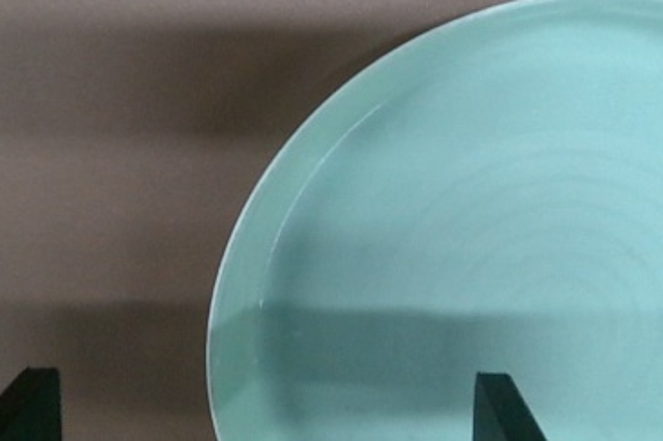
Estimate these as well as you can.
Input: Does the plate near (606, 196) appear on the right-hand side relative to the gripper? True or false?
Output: True
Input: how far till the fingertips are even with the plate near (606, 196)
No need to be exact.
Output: 2 centimetres
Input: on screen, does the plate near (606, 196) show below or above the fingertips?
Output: Above
